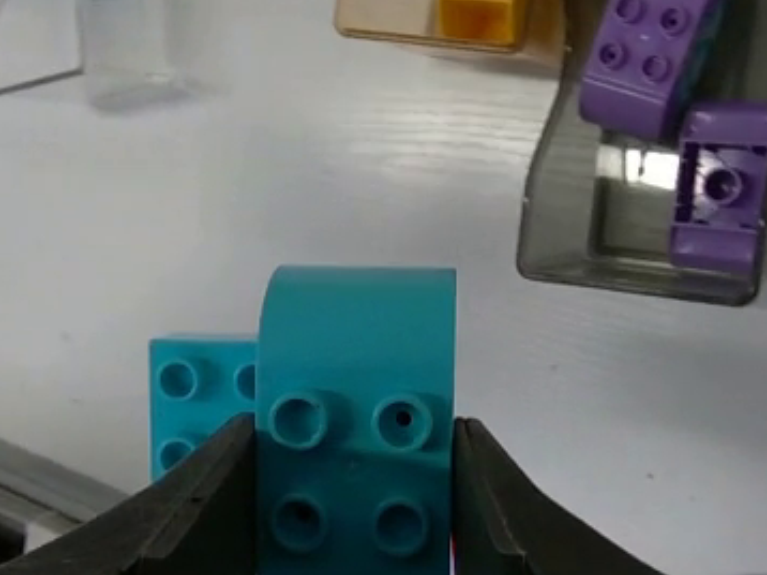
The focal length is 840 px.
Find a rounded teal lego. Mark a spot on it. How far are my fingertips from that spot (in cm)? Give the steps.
Where the fingertips would meet: pixel (356, 433), depth ≈ 14.9 cm
Rounded teal lego: pixel (358, 342), depth ≈ 13.1 cm
Ahead = object depth - fingertip depth = 13.1 - 14.9 = -1.8 cm
Right of the fingertips ≈ 0.1 cm
Down from the fingertips ≈ -1.6 cm
Straight-line distance = √(ahead² + right² + down²) = √((-1.8)² + 0.1² + (-1.6)²) = 2.4 cm
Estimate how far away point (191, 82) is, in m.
0.443
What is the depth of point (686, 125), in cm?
29.9
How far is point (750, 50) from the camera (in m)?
0.306
